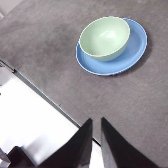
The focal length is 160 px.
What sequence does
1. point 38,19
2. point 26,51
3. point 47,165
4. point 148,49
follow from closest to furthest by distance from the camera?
point 47,165 < point 148,49 < point 26,51 < point 38,19

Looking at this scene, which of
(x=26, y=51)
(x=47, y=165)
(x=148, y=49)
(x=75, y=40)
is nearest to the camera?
(x=47, y=165)

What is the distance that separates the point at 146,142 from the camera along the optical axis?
0.32 meters

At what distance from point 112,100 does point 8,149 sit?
11.45 inches

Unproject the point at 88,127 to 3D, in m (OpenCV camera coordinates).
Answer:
(0.003, 0.028, 0.105)

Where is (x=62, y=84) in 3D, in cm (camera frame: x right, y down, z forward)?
(-6.1, 0.2, 46.9)

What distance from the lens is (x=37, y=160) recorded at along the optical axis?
1.273 ft

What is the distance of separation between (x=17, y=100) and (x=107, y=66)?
0.28m

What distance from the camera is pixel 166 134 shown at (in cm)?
31.8

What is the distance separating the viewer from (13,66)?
573 millimetres

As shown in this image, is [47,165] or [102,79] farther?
[102,79]

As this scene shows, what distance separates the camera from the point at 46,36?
595mm

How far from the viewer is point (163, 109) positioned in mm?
342

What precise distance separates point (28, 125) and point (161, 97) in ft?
1.12

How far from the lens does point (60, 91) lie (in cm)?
45.9

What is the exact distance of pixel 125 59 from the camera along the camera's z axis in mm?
427

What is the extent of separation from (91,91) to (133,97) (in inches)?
4.33

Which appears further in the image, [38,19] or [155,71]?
[38,19]

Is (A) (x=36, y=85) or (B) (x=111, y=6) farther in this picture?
(B) (x=111, y=6)

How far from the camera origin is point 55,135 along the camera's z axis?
1.316ft

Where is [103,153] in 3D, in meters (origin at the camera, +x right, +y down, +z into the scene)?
(0.013, 0.046, 0.107)

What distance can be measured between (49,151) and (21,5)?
65.5 cm

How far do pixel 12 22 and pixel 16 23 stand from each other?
30 mm
